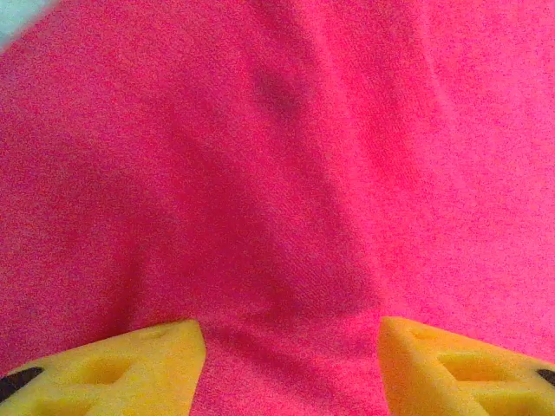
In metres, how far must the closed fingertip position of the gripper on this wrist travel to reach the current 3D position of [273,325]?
0.007

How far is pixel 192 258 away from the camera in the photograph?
0.089m

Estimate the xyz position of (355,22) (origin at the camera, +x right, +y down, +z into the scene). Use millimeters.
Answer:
(20, -50, 91)

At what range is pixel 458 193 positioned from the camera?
0.380 ft

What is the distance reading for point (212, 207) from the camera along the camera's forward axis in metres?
0.087

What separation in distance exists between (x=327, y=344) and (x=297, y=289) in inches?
0.89

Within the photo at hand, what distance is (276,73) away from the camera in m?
0.085

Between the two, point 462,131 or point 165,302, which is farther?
point 462,131

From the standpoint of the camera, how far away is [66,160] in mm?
75

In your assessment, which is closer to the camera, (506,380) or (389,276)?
(506,380)

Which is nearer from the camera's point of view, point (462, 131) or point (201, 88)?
point (201, 88)

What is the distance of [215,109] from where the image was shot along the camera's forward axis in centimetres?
8.3

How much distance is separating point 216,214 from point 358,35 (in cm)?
6.2

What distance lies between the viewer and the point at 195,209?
8.7cm

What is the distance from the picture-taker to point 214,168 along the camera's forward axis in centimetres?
8.5

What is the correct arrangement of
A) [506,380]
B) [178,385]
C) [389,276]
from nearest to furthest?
[506,380] → [178,385] → [389,276]

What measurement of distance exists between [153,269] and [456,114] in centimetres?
10.5

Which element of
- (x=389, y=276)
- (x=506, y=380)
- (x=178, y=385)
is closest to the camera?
(x=506, y=380)

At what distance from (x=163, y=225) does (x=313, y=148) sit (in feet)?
0.140

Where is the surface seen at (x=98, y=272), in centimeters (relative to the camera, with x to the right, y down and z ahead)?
(-4.4, 1.5, 8.1)

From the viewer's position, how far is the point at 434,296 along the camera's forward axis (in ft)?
0.393

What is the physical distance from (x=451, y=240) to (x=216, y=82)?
93 mm

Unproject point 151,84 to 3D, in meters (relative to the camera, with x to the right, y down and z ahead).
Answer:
(-0.031, -0.029, 0.080)

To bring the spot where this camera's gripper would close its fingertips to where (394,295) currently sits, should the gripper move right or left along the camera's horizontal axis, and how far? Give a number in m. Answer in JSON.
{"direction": "right", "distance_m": 0.035}

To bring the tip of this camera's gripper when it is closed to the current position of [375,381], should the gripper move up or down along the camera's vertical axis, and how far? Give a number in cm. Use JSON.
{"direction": "down", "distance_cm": 2.2}

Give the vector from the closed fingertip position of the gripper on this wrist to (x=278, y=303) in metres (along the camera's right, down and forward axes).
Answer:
(-0.002, -0.008, 0.004)
